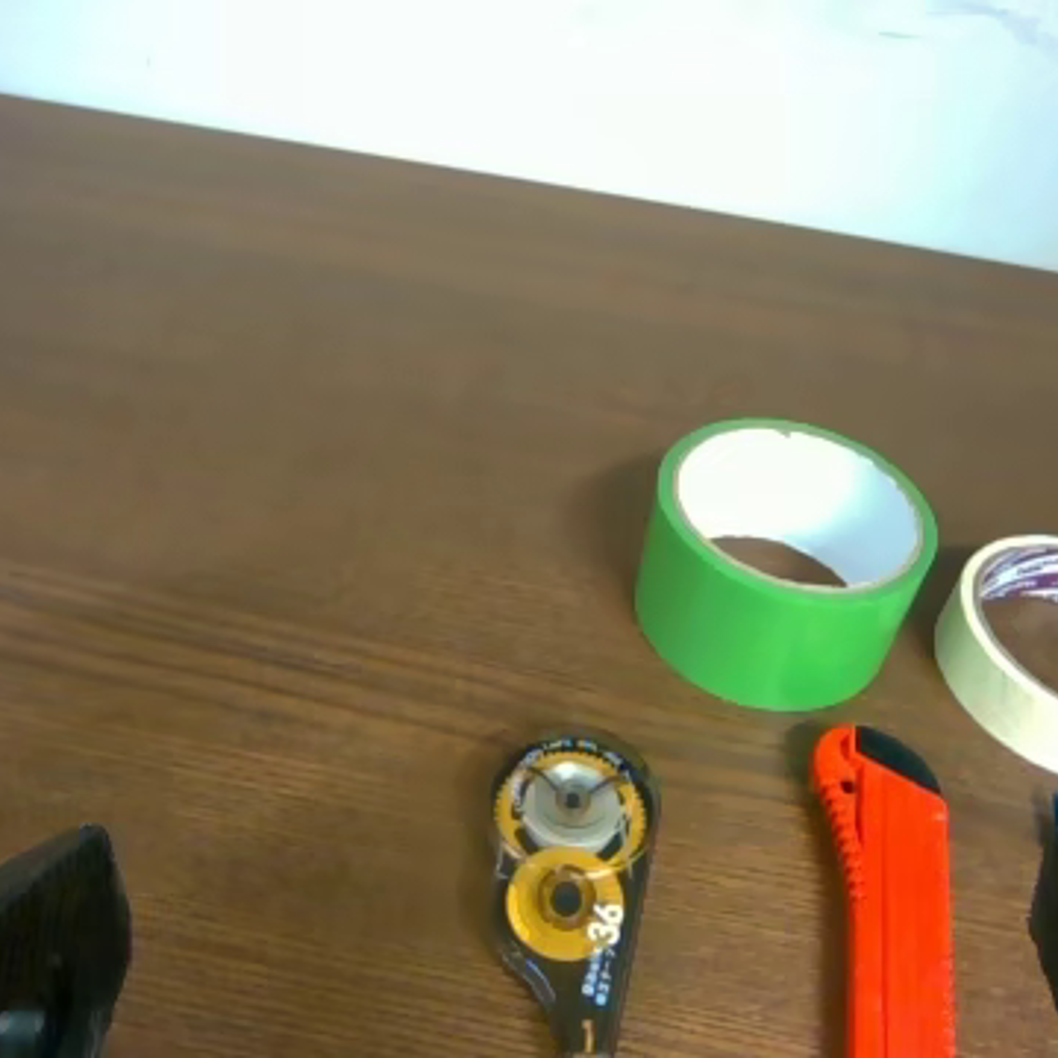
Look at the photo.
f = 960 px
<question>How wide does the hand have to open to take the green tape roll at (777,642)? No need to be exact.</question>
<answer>0.08 m</answer>
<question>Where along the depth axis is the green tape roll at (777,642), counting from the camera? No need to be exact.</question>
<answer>0.28 m</answer>
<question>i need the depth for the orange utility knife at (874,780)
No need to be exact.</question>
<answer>0.27 m</answer>
